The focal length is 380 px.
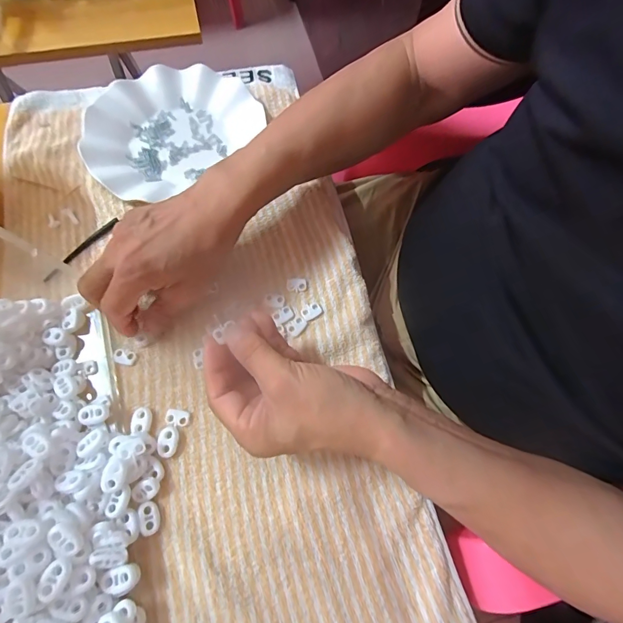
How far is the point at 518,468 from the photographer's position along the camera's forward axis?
247 mm

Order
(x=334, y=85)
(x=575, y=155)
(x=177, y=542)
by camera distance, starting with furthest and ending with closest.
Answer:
1. (x=334, y=85)
2. (x=177, y=542)
3. (x=575, y=155)

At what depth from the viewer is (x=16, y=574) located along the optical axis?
0.766 ft

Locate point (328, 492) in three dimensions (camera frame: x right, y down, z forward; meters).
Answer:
(0.013, 0.137, 0.291)

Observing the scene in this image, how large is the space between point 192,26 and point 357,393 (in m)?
0.539

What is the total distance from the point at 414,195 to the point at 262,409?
320 millimetres

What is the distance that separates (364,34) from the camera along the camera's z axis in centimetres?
120.7

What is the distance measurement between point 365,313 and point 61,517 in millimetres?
267

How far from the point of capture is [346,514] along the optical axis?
28.8 cm

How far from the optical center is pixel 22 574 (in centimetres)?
23.3

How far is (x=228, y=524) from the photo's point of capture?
28.4 cm

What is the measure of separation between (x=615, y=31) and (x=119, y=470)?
0.395m

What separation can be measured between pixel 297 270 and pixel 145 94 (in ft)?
0.879

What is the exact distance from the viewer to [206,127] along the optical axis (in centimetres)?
42.5

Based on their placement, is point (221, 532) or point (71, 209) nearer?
point (221, 532)

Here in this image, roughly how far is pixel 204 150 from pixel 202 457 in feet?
1.022

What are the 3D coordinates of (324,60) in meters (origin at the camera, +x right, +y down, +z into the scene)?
(0.042, -0.803, 1.229)

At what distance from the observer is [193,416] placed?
31.1 cm

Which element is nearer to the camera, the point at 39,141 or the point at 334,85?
the point at 334,85

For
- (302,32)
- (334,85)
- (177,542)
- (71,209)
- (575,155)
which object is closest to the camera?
(575,155)

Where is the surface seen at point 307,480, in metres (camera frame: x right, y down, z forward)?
(-0.003, 0.130, 0.295)

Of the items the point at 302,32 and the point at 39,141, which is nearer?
the point at 39,141

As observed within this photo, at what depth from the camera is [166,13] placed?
0.513 metres
